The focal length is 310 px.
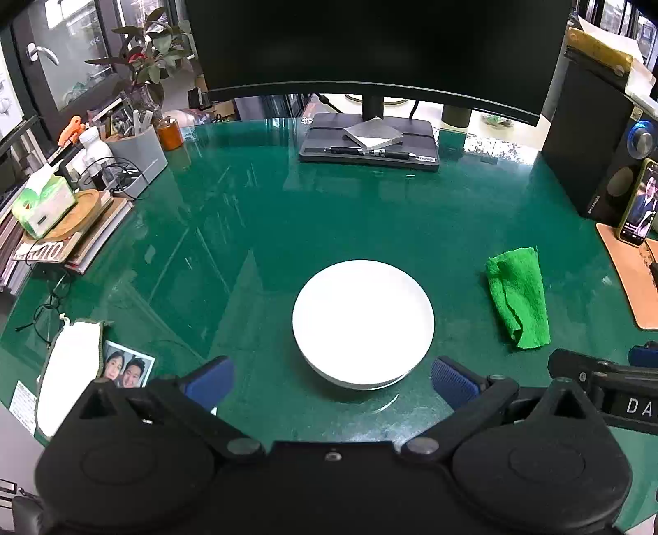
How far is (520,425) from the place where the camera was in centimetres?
5.9

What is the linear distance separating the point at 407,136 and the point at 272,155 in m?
0.233

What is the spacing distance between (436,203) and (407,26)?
0.251 metres

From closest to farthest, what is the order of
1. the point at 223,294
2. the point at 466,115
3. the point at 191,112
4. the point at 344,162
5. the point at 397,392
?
the point at 397,392 → the point at 223,294 → the point at 344,162 → the point at 466,115 → the point at 191,112

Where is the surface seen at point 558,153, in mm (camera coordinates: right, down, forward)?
(426, -246, 425)

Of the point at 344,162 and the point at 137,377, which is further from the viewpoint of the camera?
the point at 344,162

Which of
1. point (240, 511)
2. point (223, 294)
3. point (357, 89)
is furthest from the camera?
point (357, 89)

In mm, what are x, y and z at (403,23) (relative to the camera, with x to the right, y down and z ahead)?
(90, -336, 282)

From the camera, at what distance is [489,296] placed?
0.302 metres

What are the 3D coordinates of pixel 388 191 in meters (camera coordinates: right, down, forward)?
(0.075, -0.126, 0.405)

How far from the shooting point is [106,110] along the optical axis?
0.385m

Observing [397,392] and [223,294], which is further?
[223,294]

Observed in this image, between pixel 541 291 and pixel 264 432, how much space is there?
299 millimetres

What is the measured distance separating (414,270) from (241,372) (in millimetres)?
206

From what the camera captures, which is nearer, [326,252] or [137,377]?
[137,377]

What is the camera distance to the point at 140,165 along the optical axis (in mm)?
439

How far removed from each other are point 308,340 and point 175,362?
0.151 metres

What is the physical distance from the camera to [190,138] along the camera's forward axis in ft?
1.785

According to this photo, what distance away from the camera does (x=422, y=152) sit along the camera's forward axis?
0.443 m

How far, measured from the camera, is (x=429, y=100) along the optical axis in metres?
0.370

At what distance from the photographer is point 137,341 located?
28.3 cm

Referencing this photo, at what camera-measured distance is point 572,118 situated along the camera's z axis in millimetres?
357

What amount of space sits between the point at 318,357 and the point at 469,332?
15.7 cm
